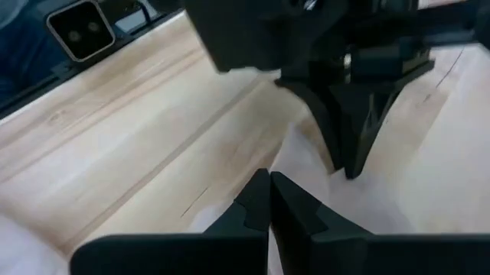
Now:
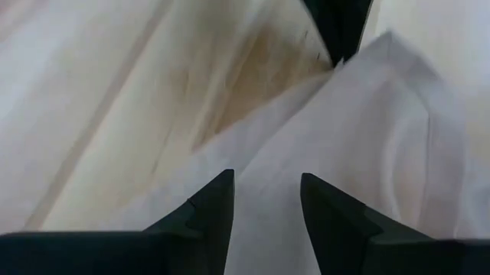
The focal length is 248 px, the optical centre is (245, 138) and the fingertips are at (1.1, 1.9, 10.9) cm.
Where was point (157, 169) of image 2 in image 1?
[184, 212]
